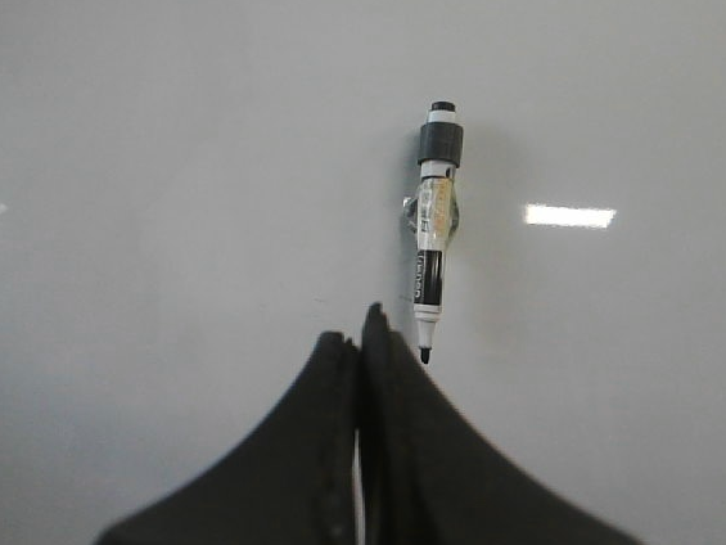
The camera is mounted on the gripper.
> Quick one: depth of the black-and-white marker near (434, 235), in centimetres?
roughly 33.2 centimetres
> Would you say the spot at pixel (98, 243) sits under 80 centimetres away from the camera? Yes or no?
yes
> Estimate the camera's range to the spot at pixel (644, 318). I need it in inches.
roughly 14.2 inches
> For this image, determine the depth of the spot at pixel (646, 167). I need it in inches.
roughly 14.2 inches
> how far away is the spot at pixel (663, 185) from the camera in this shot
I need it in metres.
roughly 0.361 metres
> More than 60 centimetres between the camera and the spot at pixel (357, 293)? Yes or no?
no
